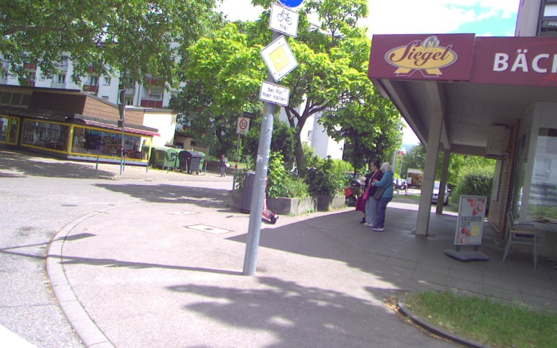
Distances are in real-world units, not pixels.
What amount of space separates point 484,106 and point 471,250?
3.66 metres

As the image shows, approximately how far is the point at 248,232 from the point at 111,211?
135 inches

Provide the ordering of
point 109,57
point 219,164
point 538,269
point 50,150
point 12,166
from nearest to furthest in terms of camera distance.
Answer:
1. point 538,269
2. point 12,166
3. point 109,57
4. point 50,150
5. point 219,164

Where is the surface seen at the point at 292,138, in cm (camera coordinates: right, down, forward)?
(39, -98, 1146)

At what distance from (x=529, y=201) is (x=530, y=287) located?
10.0ft

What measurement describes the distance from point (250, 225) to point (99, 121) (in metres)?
18.2

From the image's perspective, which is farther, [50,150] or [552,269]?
[50,150]

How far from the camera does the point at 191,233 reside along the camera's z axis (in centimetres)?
764

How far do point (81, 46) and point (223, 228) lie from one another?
1213 cm

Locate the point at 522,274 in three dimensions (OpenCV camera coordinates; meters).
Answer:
(4.22, 1.68, 6.92)

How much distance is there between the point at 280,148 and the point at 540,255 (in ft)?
22.7

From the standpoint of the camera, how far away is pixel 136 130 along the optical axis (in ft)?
83.3

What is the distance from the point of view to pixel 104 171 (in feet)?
68.1

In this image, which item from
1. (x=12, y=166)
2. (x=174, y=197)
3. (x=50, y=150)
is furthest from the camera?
(x=50, y=150)

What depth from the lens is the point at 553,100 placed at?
8.38 meters

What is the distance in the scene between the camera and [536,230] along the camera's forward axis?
782 cm

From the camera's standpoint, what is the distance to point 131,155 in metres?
27.1

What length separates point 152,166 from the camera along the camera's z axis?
2644 centimetres

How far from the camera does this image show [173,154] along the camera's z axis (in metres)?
27.2

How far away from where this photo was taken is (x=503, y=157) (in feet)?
38.3

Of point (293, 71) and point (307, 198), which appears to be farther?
point (307, 198)

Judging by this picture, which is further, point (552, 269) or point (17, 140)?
point (17, 140)

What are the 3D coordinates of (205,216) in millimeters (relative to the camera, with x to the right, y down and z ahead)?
(-1758, 987, 9845)
